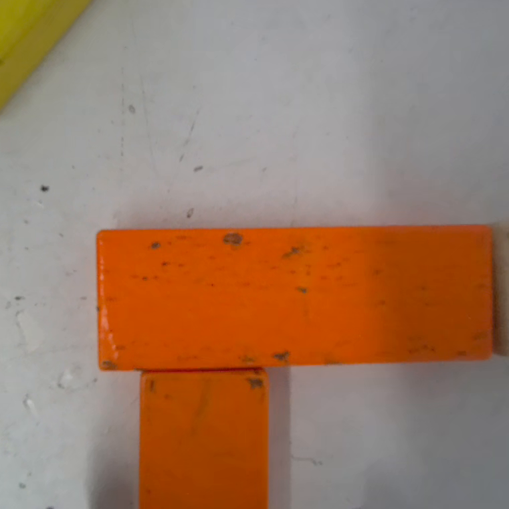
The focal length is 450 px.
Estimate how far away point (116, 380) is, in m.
0.109
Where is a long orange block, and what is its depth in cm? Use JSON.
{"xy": [274, 295], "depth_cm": 9.7}
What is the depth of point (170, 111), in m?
0.107
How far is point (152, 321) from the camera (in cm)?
9.6
